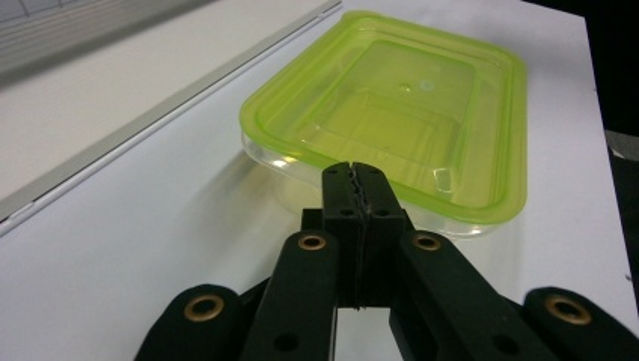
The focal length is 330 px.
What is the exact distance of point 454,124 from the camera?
205 mm

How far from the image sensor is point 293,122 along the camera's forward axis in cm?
18.5

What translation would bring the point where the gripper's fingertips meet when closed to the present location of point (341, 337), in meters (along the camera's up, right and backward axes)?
(-0.052, -0.001, -0.010)

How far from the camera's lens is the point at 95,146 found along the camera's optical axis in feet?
0.532

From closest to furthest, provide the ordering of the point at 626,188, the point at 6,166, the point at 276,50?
the point at 6,166 < the point at 626,188 < the point at 276,50

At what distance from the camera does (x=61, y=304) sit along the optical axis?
121 millimetres

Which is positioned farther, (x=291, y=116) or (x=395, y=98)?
(x=395, y=98)

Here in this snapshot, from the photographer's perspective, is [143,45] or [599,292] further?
[143,45]

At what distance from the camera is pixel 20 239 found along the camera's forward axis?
0.448 feet

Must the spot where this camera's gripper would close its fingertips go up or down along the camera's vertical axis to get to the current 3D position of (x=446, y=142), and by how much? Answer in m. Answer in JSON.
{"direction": "up", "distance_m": 0.031}

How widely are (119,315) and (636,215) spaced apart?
28.0cm

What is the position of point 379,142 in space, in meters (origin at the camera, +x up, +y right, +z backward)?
(0.023, 0.036, -0.198)

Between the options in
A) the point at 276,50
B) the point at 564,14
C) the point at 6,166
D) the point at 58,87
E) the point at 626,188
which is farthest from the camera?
the point at 564,14

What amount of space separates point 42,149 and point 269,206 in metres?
0.111

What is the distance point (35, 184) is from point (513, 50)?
386mm

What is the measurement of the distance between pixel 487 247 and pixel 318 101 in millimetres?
125

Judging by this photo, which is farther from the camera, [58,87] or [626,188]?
[626,188]

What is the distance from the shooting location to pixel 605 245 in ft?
0.540

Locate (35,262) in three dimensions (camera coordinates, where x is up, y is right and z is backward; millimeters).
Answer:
(-33, -115, -131)

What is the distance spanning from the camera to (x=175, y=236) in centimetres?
14.6

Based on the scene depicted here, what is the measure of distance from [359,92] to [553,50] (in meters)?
0.250

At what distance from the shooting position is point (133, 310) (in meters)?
0.122

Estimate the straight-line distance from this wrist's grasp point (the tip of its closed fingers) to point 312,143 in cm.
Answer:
8.4

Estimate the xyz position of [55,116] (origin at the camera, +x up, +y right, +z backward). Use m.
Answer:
(0.034, -0.140, -0.171)

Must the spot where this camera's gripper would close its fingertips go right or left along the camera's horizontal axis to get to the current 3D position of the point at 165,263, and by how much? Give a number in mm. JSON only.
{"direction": "left", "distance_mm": 74}

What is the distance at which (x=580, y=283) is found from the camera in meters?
0.149

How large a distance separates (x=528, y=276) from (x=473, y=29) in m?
0.298
